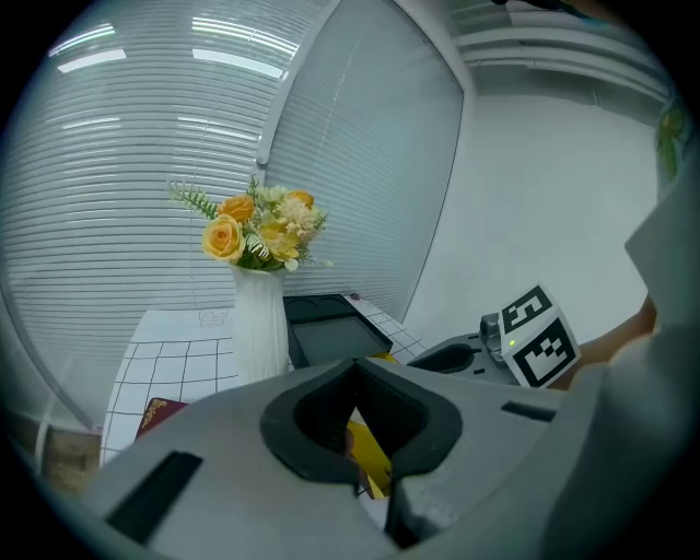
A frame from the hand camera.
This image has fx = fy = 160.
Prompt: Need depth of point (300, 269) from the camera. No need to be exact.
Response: Depth: 58 centimeters.

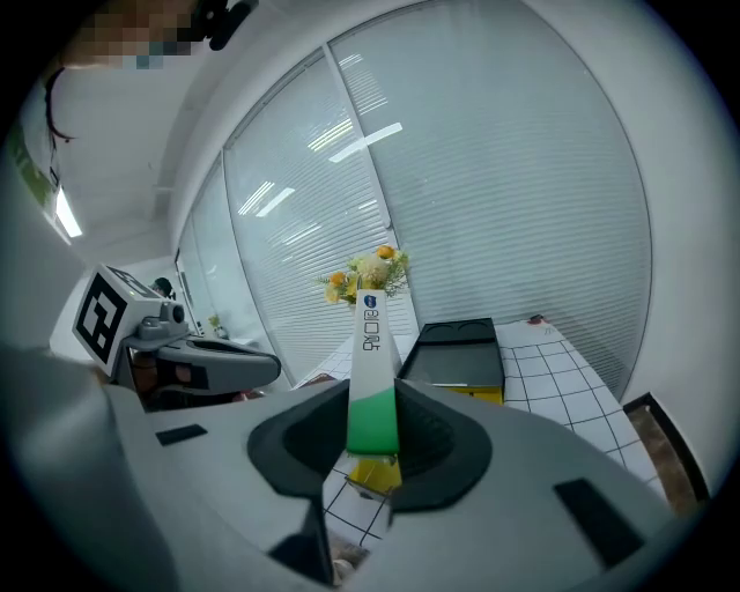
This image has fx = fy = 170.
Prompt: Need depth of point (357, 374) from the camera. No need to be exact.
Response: Depth: 10 centimeters.

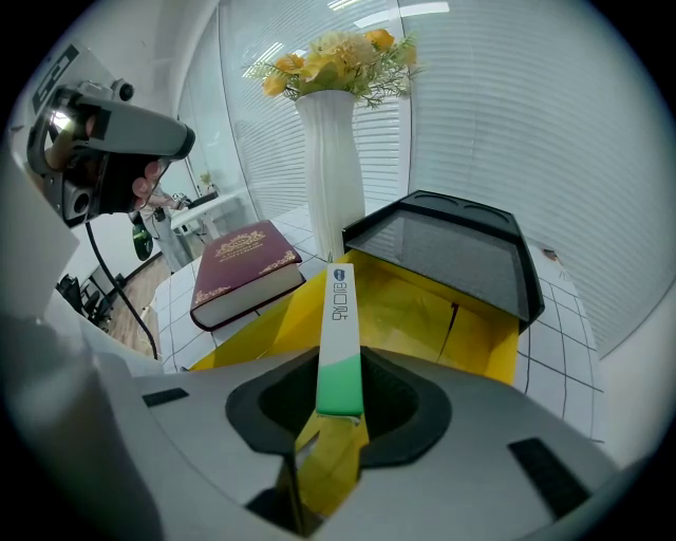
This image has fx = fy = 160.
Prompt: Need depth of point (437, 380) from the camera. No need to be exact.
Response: Depth: 5 centimeters.

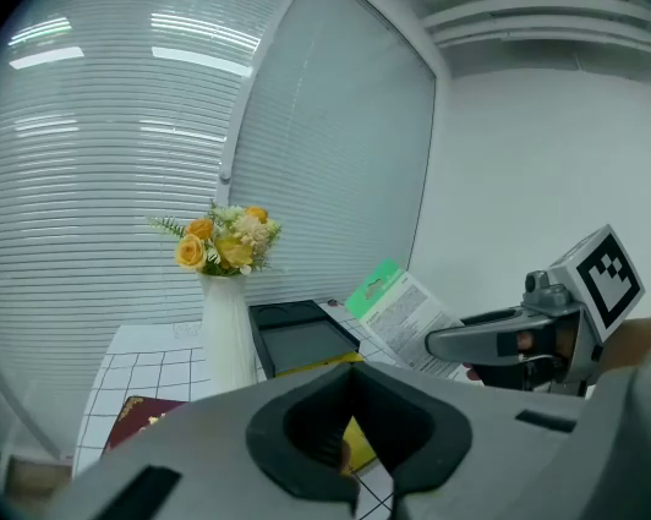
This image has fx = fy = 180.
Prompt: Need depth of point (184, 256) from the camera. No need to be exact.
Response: Depth: 20 centimeters.

